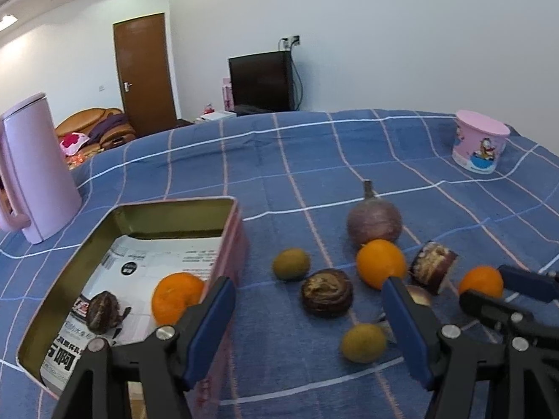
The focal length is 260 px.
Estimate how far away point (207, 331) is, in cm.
7.8
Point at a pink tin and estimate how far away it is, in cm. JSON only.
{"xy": [230, 246], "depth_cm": 18.2}
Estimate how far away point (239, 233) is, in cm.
20.8
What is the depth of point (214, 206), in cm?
22.1
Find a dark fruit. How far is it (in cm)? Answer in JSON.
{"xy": [103, 311], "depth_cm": 13.2}
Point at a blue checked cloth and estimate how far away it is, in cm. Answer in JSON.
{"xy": [314, 162], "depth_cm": 37.9}
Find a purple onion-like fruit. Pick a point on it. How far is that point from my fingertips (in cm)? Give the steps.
Where the fingertips would meet: at (307, 281), depth ≈ 13.1 cm
Purple onion-like fruit: at (374, 221), depth ≈ 20.1 cm
Forward = object depth - fingertip depth = 20.1 - 13.1 = 7.0 cm
Right of the fingertips ≈ 5.3 cm
Down from the fingertips ≈ -2.9 cm
Straight-line distance = √(forward² + right² + down²) = √(7.0² + 5.3² + (-2.9)²) = 9.2 cm
